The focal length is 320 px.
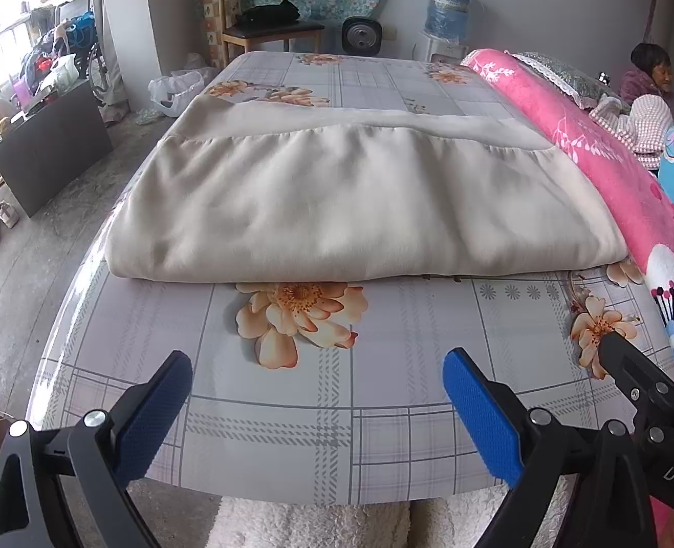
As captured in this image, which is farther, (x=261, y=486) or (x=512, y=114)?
(x=512, y=114)

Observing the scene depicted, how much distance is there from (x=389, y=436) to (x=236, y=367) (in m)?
0.104

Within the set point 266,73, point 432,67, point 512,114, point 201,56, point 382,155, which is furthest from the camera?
point 201,56

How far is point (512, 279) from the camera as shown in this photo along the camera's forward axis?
0.243 m

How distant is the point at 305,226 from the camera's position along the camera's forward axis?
229 millimetres

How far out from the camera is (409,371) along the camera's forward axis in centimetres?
19.4

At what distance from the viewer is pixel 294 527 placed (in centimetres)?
14.8

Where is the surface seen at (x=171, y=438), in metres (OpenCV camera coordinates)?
(-0.099, 0.101, 0.154)

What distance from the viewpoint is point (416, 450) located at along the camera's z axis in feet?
0.534

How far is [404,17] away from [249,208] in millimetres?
2035

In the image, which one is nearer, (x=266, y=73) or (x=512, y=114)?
(x=512, y=114)

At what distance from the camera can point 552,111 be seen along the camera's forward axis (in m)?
0.450

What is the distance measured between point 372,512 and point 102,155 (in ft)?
5.427

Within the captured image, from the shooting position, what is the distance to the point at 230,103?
1.092 ft

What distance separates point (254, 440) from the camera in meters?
0.161

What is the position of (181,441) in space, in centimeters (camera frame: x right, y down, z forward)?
(-9.2, 10.2, 15.4)

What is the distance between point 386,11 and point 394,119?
186.8cm
